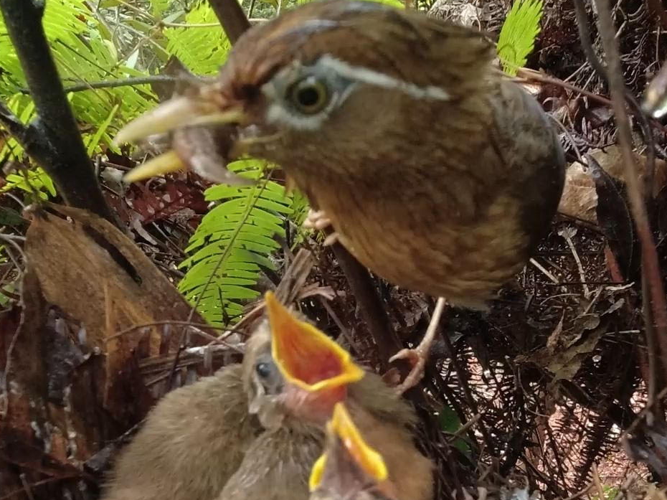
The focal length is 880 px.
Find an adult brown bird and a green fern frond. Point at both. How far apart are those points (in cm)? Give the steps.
Adult brown bird: pixel (384, 143), depth ≈ 23.9 cm
Green fern frond: pixel (234, 244), depth ≈ 33.4 cm
Offset in the image plane ≈ 5.5 cm
Depth offset = 33.4 - 23.9 = 9.5 cm
Distance = √(offset in the image plane² + depth offset²) = √(5.5² + 9.5²) = 11.0 cm
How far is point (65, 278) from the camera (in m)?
0.289
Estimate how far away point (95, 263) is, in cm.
29.3
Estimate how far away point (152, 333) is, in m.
0.306
